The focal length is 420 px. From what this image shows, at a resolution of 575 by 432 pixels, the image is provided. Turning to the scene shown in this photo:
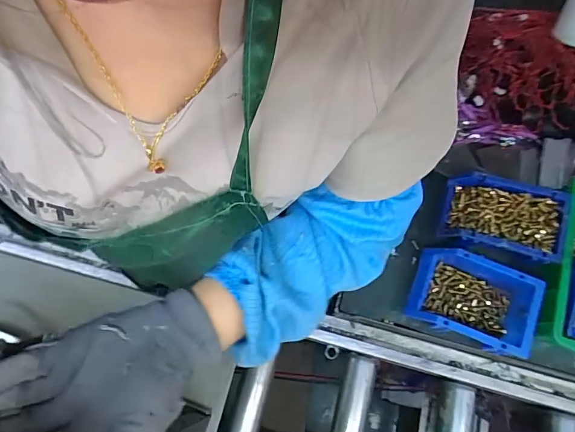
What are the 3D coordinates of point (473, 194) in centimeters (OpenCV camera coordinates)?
(26.9, -3.1, 61.1)

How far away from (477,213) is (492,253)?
62mm

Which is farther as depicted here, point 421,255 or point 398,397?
point 398,397

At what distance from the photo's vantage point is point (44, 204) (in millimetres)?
250

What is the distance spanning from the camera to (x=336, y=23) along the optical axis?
0.678 ft

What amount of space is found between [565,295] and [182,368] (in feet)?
1.649

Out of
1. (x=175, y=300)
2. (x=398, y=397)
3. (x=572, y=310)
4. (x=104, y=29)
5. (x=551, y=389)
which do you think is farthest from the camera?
(x=398, y=397)

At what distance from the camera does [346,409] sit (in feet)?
2.040

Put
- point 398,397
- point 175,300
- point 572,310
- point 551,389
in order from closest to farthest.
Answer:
point 175,300 → point 572,310 → point 551,389 → point 398,397

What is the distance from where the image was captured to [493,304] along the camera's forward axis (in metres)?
0.614

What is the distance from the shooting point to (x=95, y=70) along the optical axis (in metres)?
0.210

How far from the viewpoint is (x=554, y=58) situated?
0.644 metres

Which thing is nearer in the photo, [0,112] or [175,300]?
[0,112]

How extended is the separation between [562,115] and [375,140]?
0.560 metres

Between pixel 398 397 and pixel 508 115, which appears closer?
pixel 508 115

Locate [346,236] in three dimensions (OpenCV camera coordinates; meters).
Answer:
(0.047, 0.017, 0.336)

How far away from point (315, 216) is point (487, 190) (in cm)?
37.4

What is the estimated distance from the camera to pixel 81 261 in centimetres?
68.5

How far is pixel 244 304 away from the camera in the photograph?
0.996ft

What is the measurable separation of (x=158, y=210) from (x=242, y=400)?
18.08 inches

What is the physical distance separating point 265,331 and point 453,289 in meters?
0.392

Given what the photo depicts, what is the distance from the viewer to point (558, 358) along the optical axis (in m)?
0.592

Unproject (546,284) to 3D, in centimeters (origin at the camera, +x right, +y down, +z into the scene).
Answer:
(33.8, 8.9, 54.9)
